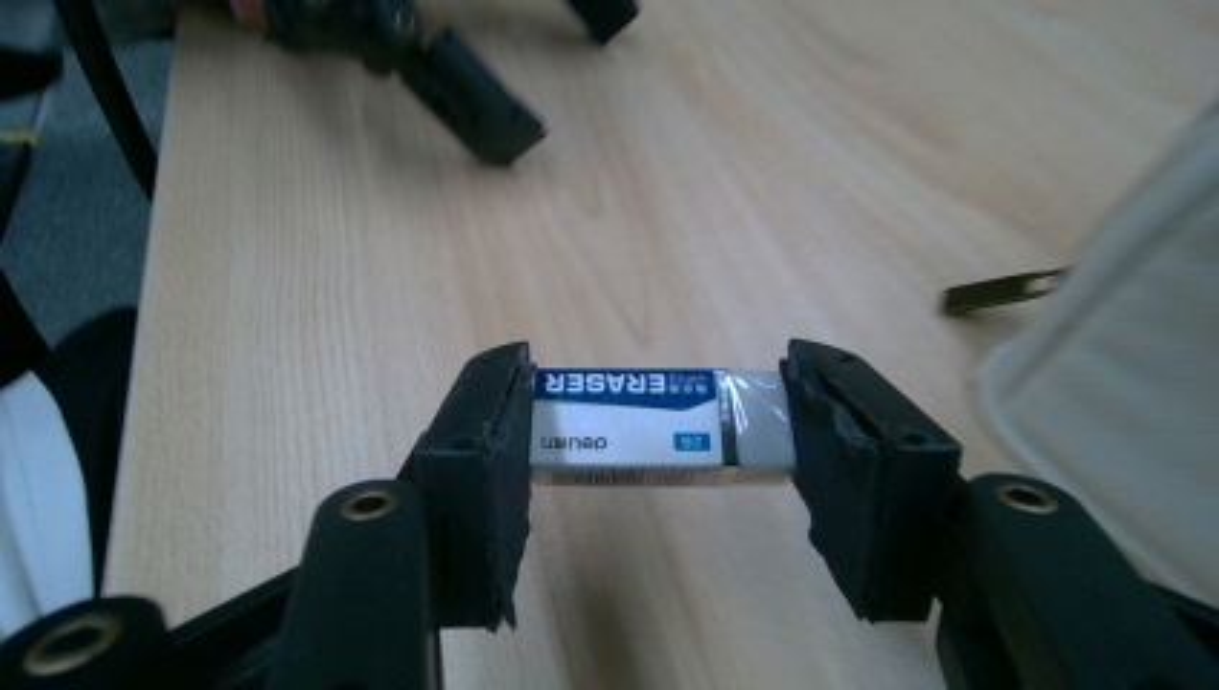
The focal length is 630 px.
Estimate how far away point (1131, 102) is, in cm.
23.4
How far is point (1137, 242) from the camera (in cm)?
10.5
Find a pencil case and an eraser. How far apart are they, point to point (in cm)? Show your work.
Pencil case: pixel (1137, 403), depth ≈ 11.4 cm
Eraser: pixel (654, 424), depth ≈ 9.1 cm
Difference across the image ≈ 9.1 cm
Depth difference = 11.4 − 9.1 = 2.3 cm
Total distance = √(difference across the image² + depth difference²) = √(9.1² + 2.3²) = 9.4 cm
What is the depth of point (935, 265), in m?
0.182
